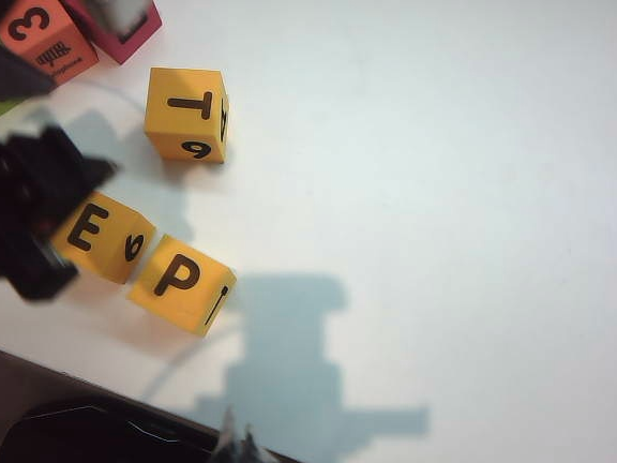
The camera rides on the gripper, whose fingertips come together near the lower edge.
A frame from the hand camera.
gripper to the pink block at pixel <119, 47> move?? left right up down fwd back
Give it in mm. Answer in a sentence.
131 mm to the left, 19 mm up and 353 mm forward to get there.
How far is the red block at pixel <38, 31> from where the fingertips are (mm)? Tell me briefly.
About 370 mm from the red block at pixel <38, 31>.
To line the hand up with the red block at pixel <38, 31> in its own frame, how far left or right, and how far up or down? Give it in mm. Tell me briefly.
Go 178 mm to the left and 35 mm up.
